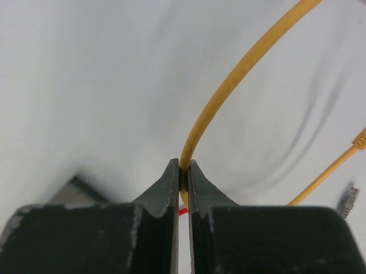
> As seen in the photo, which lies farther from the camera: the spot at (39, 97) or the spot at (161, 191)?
The spot at (39, 97).
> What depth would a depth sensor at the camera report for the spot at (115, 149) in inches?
9.3 inches.
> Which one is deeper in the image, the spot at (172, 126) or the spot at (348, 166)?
The spot at (348, 166).
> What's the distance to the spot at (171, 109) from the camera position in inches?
9.4 inches.
